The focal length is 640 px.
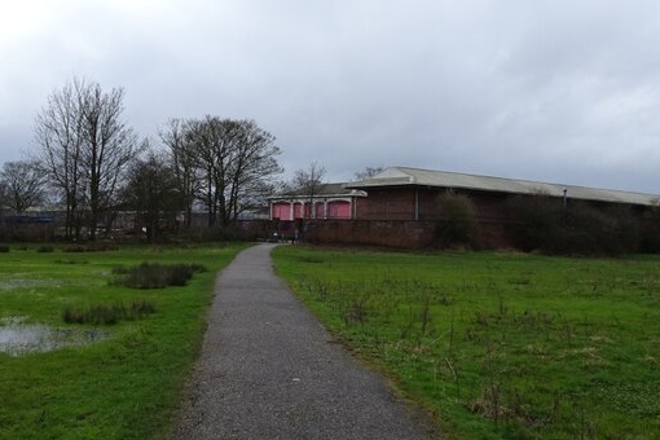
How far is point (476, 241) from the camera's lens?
58.7 m

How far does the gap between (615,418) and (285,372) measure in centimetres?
400

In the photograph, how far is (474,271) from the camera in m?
33.1

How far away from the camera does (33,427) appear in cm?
628

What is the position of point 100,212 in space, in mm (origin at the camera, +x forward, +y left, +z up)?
(55535, 20372, 601)

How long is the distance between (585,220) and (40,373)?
190 ft

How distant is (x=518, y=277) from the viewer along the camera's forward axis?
93.9 feet

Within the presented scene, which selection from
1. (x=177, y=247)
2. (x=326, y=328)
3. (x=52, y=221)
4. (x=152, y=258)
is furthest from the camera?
(x=52, y=221)

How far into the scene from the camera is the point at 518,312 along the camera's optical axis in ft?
53.7

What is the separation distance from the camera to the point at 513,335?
509 inches

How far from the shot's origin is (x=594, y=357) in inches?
424

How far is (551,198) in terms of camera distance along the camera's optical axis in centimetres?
6374

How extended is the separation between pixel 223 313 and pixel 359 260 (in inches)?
1058

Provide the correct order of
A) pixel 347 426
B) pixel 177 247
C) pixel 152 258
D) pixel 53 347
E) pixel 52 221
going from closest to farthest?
1. pixel 347 426
2. pixel 53 347
3. pixel 152 258
4. pixel 177 247
5. pixel 52 221

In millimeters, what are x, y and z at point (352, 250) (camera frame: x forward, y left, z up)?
(55129, -1821, -2547)

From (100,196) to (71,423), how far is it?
52.5 m

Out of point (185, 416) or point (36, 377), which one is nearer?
point (185, 416)

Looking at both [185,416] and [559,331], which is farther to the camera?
[559,331]

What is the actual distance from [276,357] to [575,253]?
55.3m

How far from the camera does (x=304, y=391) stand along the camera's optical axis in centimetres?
787

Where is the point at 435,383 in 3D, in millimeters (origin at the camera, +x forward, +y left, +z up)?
(8561, -1331, -2094)

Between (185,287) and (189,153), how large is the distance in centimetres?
4813

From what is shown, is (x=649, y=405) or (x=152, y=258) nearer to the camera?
(x=649, y=405)
